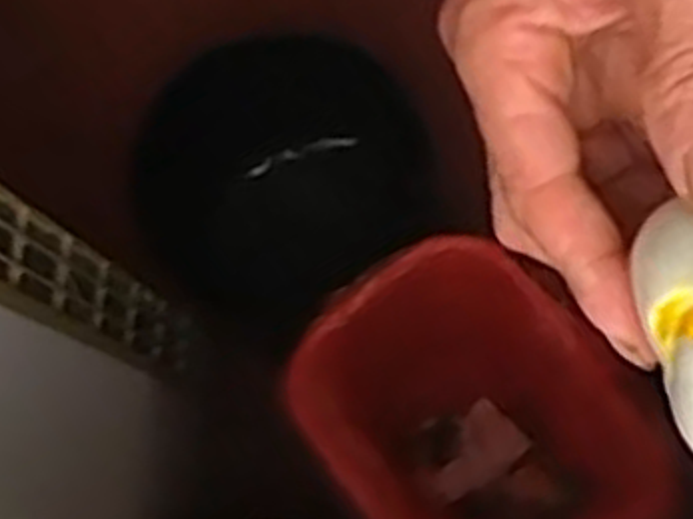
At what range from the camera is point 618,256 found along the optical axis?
10.75 inches

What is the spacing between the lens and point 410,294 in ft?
3.086

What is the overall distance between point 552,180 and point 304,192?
1.005 m

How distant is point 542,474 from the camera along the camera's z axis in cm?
109.9

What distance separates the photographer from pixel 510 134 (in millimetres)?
275

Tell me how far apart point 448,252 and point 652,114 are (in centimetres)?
69.5

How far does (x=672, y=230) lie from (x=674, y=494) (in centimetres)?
66.4

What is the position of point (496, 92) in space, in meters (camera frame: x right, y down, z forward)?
(0.032, -0.036, 0.275)

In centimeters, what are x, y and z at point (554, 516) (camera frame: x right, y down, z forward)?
(17.3, 21.4, 106.7)

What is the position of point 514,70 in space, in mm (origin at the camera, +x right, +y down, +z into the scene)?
(36, -40, 273)

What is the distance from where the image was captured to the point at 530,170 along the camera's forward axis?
0.901ft

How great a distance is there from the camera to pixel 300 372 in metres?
0.928

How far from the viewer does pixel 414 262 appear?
0.947m

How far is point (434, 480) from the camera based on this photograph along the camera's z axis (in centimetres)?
112.0

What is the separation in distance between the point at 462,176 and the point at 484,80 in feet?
3.352

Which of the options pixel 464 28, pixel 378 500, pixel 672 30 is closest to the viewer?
pixel 672 30

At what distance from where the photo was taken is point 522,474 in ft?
3.652

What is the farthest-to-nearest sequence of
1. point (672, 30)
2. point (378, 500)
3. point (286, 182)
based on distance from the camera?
point (286, 182) → point (378, 500) → point (672, 30)

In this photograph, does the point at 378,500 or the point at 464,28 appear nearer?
the point at 464,28

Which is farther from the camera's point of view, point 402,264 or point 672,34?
point 402,264

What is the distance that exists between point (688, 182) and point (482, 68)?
0.052 metres

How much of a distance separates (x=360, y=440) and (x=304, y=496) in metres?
0.064

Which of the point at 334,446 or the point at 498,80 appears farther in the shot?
the point at 334,446
